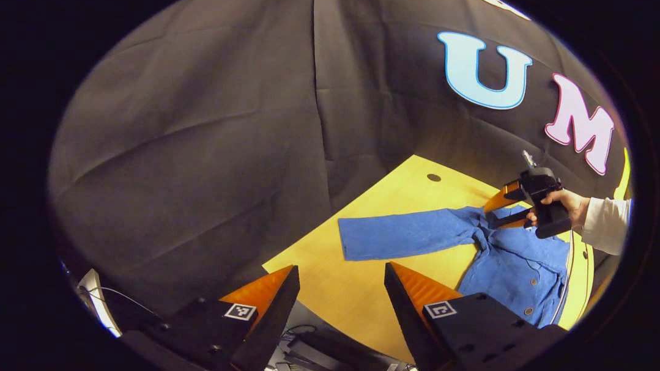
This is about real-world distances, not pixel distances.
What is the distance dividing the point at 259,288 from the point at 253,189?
23.08 inches

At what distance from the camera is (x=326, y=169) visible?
2.696 feet

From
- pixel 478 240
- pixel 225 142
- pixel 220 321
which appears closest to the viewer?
pixel 220 321

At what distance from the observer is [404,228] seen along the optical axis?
433mm

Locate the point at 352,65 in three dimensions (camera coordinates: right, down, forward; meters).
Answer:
(0.079, -0.544, 0.634)

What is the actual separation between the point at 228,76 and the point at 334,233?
590 millimetres

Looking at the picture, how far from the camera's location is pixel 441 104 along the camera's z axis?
0.560m

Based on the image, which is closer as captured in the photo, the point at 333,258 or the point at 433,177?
the point at 333,258

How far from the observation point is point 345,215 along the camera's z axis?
48.8cm

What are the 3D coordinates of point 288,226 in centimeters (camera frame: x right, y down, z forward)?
(-17.9, 19.7, 80.4)

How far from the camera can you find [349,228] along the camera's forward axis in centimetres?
44.8

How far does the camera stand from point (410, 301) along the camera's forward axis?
0.086 m

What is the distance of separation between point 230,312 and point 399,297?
0.332 feet

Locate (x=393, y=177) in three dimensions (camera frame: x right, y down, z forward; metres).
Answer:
(0.216, -0.033, 0.641)

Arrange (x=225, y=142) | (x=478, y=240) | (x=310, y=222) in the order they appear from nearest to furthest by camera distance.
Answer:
(x=478, y=240) < (x=225, y=142) < (x=310, y=222)

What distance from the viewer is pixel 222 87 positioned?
0.446 m

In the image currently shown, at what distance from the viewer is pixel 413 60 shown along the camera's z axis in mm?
521

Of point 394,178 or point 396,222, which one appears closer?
point 396,222

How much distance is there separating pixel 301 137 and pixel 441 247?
0.596 meters

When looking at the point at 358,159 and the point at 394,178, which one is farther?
the point at 358,159

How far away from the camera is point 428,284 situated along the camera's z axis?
0.099 metres

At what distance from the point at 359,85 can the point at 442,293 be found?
0.802 m

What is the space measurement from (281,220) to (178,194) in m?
0.430
